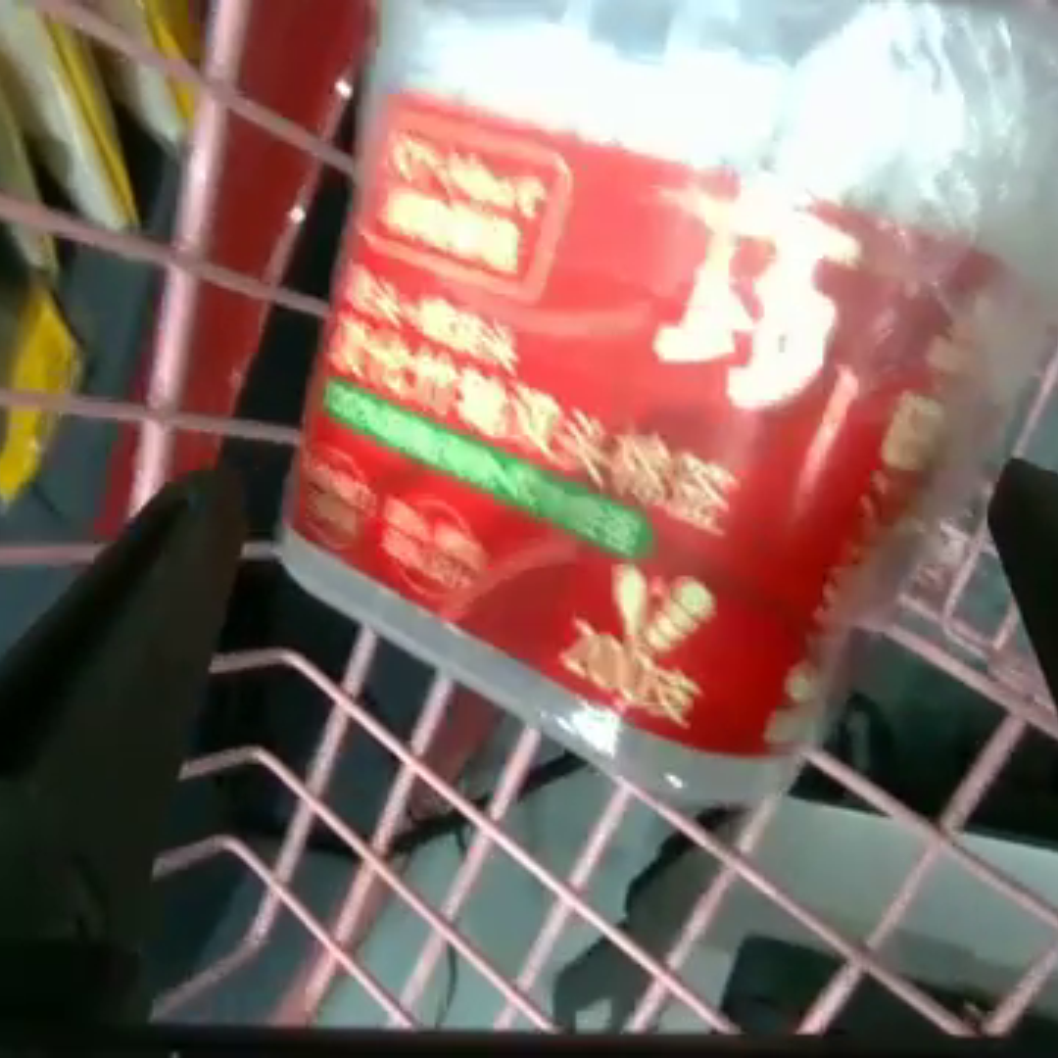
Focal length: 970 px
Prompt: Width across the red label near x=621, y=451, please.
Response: I'd say 92 millimetres.

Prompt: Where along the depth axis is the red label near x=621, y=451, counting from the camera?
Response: It's about 138 millimetres away.

